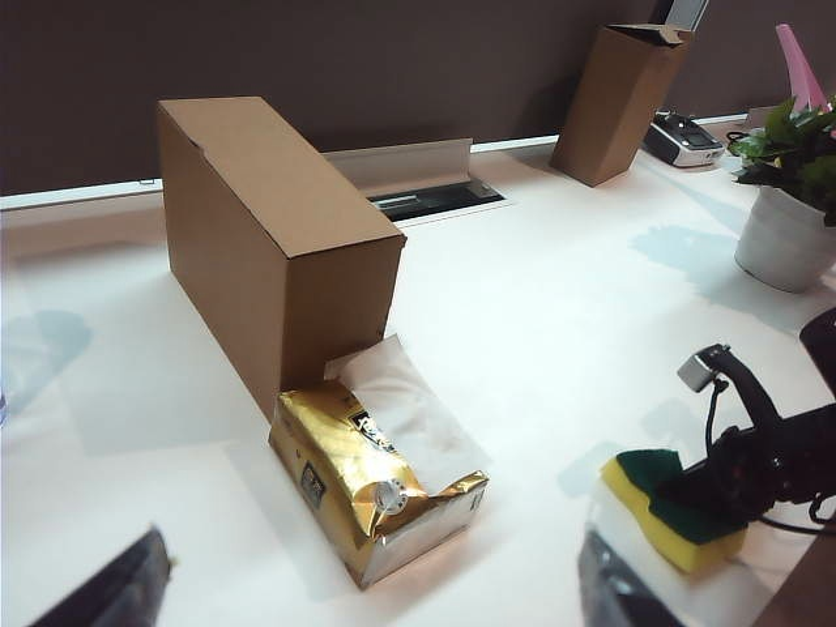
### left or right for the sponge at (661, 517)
For the sponge at (661, 517), it's right.

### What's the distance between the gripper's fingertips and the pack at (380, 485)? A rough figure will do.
My estimate: 30 cm.

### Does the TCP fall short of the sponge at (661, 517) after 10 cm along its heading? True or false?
true

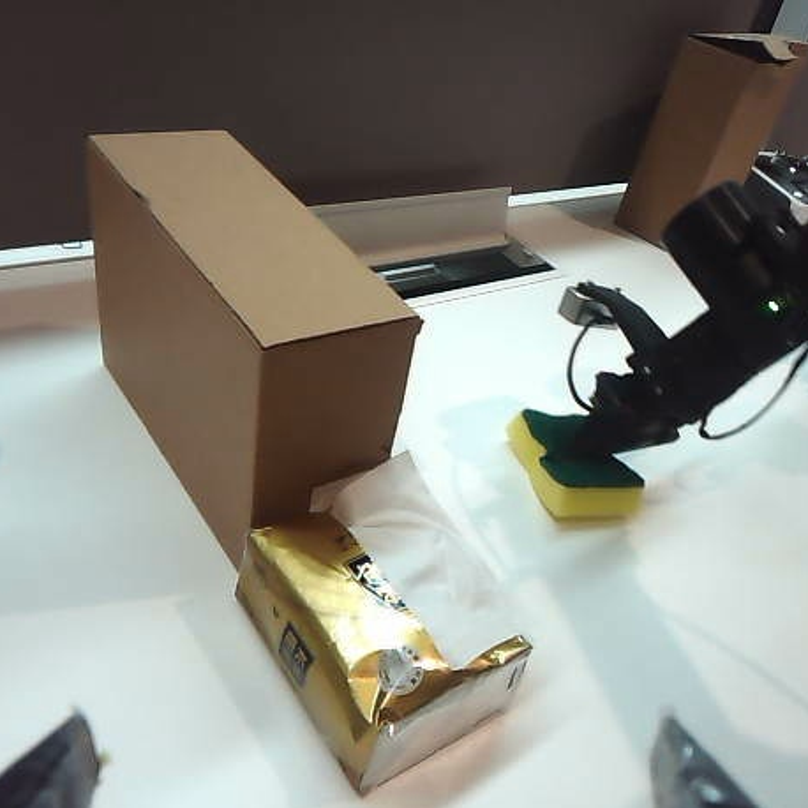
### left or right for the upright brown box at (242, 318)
For the upright brown box at (242, 318), it's left.

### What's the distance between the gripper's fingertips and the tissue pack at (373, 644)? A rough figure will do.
My estimate: 30 cm.

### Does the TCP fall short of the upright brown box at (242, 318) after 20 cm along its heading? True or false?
true

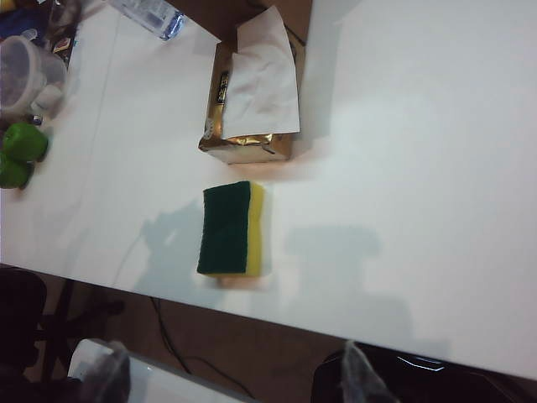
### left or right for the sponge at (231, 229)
For the sponge at (231, 229), it's left.

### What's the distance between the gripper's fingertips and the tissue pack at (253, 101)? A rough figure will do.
My estimate: 34 cm.

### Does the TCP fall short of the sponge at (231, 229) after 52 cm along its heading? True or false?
false

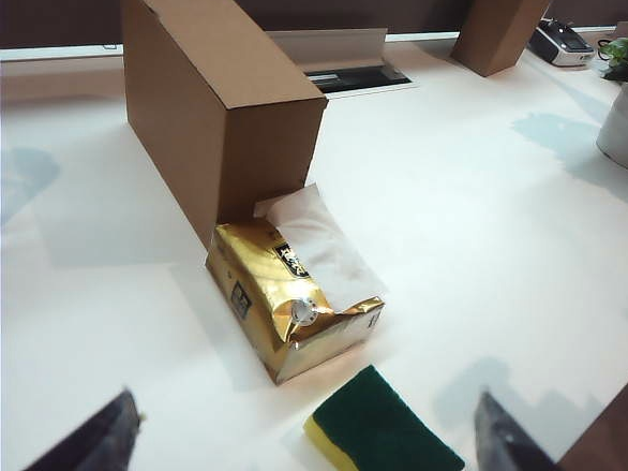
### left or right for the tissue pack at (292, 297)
For the tissue pack at (292, 297), it's left.

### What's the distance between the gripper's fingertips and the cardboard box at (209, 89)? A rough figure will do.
My estimate: 32 cm.

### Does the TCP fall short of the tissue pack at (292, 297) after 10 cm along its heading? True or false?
true

